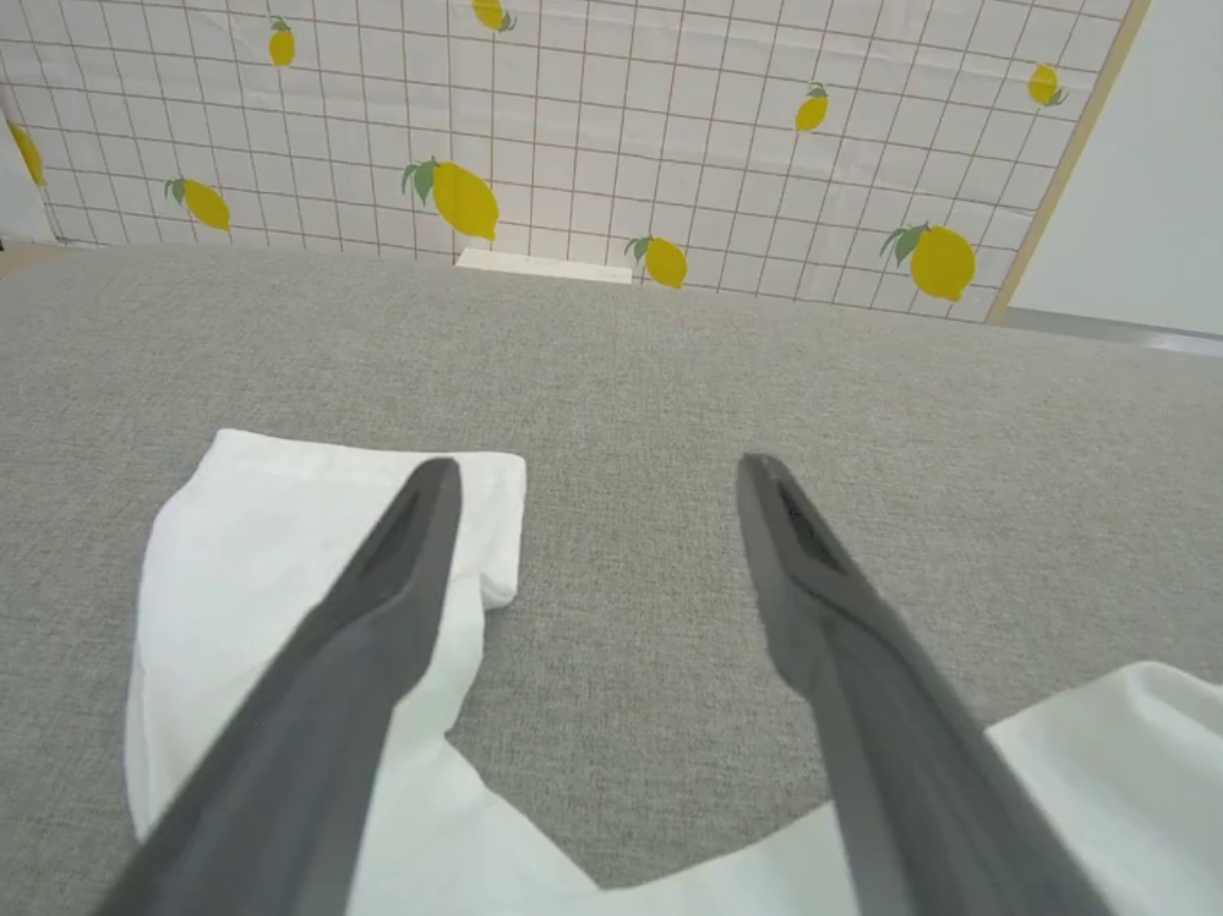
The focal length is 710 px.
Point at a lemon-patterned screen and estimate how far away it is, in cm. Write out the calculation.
Pixel: (545, 94)
Opposite edges: (25, 128), (1086, 128)
Size in pixels = 1086 - 25 = 1061 px
True size ≈ 123.9 cm
Depth = focal length * true size / size in pixels = 710 * 123.9 / 1061 = 82.9 cm
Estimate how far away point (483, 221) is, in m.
0.88
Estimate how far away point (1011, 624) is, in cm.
21.1
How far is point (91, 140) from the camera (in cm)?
86.1
